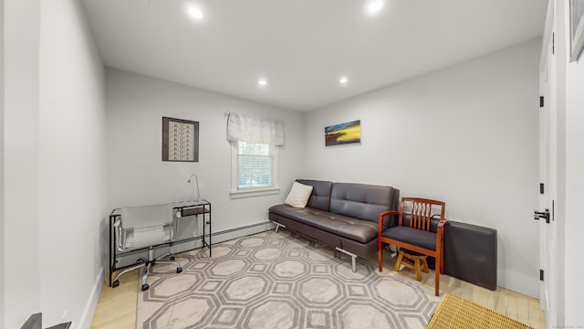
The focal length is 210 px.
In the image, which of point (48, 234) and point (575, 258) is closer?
point (575, 258)

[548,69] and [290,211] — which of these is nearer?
[548,69]

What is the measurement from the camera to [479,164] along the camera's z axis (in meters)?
2.36

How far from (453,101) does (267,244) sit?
322 cm

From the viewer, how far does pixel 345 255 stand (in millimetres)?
2965

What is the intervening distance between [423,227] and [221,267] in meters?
2.57

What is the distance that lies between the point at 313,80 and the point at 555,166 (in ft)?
8.22

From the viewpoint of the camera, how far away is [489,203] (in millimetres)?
2287

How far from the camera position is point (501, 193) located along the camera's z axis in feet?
7.28

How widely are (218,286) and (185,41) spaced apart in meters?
2.54

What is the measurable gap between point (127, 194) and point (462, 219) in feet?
13.6

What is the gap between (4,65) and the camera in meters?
0.35

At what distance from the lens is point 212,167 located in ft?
11.2

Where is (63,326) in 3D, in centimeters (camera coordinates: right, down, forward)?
(-50, 35, 46)

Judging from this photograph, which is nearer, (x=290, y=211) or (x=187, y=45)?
(x=187, y=45)

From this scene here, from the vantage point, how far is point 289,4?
162 centimetres

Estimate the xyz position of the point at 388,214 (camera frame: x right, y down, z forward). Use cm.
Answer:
(125, 64, 272)

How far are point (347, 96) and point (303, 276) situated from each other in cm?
290

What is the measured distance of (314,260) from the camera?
281 centimetres

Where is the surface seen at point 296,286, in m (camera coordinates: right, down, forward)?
(0.04, 1.30, 2.24)

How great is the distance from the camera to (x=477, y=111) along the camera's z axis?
2375mm

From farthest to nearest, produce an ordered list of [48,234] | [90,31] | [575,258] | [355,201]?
[355,201] > [90,31] > [48,234] > [575,258]

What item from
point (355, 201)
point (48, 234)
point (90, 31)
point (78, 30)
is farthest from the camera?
point (355, 201)
